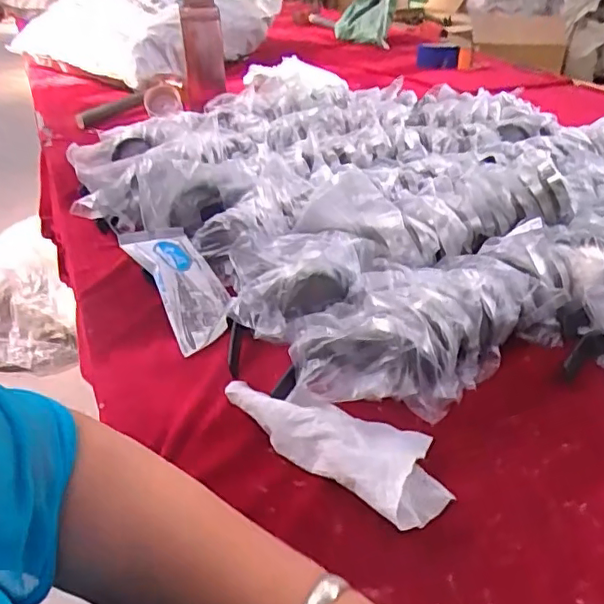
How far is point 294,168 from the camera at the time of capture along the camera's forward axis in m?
0.743

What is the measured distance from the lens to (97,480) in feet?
1.018

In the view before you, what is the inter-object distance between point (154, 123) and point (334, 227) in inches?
16.84

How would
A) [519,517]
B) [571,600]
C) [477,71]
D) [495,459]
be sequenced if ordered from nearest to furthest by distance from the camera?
[571,600] < [519,517] < [495,459] < [477,71]

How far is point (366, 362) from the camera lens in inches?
18.15

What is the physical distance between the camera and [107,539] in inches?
12.10

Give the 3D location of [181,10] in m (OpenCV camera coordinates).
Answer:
(-0.244, -0.591, 1.169)

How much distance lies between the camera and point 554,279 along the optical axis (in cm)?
52.7

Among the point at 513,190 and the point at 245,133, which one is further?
the point at 245,133

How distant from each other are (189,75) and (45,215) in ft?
1.766

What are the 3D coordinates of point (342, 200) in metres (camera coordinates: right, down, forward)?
(0.044, -0.111, 0.632)

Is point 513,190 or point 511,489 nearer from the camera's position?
point 511,489

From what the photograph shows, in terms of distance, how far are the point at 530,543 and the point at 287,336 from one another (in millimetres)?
248

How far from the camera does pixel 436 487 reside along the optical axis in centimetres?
40.7

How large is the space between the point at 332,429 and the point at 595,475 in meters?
0.197

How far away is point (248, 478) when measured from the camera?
41.4cm

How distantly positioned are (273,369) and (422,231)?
0.721 feet

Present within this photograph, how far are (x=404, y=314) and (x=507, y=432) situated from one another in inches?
4.87

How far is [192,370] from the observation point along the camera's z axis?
0.528 meters

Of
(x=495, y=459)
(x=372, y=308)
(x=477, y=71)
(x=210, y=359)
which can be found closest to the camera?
(x=495, y=459)

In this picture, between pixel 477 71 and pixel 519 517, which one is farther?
pixel 477 71

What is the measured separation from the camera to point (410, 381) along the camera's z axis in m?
0.465

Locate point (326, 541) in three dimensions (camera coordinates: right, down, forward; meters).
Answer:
(0.016, 0.155, 0.372)
